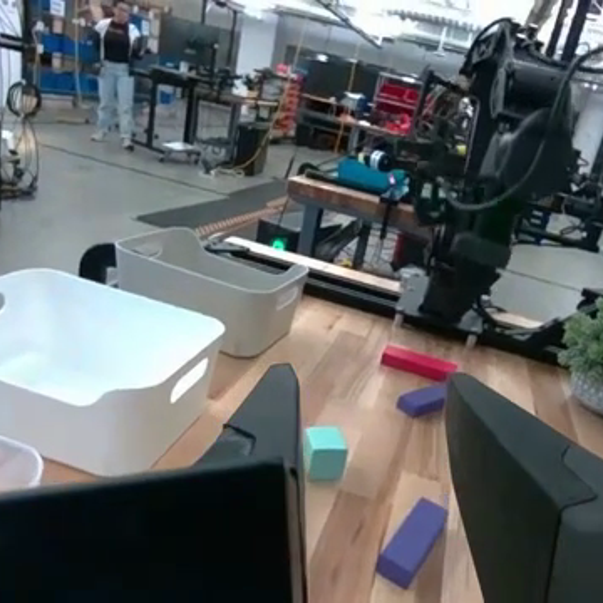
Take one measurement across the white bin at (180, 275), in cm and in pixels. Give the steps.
Physical span ~ 20.3 cm
Edge pixels: (117, 262), (292, 319)
Span in pixels = sqrt((292 - 117)**2 + (319 - 262)**2) = 184 px
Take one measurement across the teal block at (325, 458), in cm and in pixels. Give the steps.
Physical span ~ 4.1 cm
Edge pixels: (325, 427), (325, 479)
Span in pixels = 479 - 427 = 52 px
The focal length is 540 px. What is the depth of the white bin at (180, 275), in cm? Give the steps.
Distance from the camera = focal length * physical span / span in pixels = 540 * 20.3 / 184 = 59.6 cm
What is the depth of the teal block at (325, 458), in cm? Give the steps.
Distance from the camera = focal length * physical span / span in pixels = 540 * 4.1 / 52 = 42.6 cm
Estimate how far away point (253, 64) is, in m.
4.58
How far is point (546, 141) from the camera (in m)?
0.57
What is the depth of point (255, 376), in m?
0.56
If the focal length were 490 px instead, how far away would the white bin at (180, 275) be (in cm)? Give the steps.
Distance from the camera = focal length * physical span / span in pixels = 490 * 20.3 / 184 = 54.1 cm
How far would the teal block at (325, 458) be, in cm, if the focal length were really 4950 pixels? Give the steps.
Distance from the camera = focal length * physical span / span in pixels = 4950 * 4.1 / 52 = 390.3 cm
